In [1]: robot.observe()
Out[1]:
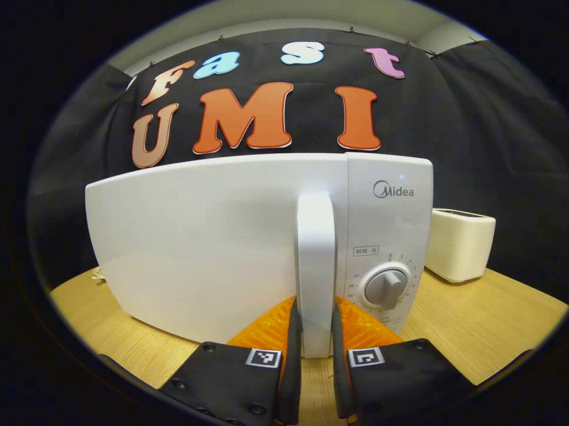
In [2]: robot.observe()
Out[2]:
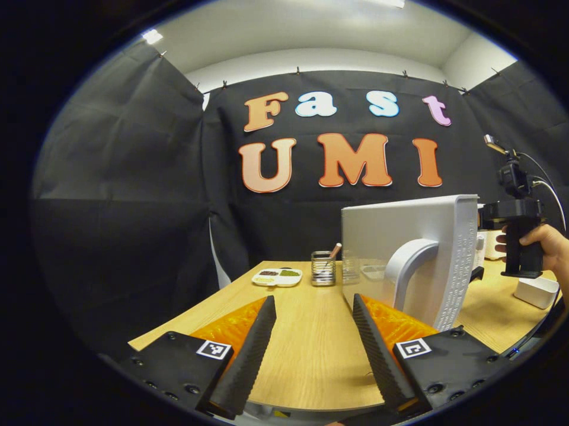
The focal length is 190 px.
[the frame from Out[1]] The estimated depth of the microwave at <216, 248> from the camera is 14 centimetres.
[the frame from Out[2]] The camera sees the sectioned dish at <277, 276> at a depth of 61 centimetres.
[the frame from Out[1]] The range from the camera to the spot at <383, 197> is 12 centimetres.
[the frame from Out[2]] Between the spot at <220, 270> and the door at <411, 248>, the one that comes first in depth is the door at <411, 248>.
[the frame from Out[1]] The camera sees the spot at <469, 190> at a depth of 51 centimetres.
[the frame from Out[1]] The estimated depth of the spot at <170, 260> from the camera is 15 centimetres.
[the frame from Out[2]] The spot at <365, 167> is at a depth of 84 centimetres.
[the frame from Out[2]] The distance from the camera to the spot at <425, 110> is 74 centimetres.
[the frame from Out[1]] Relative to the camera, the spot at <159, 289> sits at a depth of 16 centimetres.
